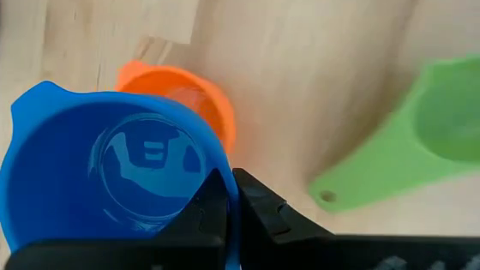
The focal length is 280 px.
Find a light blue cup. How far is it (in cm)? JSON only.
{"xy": [113, 156], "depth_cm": 12.9}
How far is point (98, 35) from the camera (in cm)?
23.4
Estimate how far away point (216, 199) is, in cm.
7.8
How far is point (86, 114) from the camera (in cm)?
10.4
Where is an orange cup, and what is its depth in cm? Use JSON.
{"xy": [163, 81], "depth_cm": 18.7}
